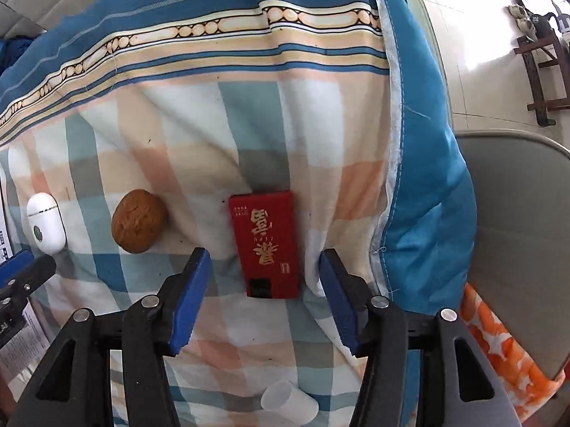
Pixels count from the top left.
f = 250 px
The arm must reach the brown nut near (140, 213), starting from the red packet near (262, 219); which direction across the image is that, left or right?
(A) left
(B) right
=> (A)
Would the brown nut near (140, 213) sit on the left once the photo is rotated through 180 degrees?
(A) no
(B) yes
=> (A)
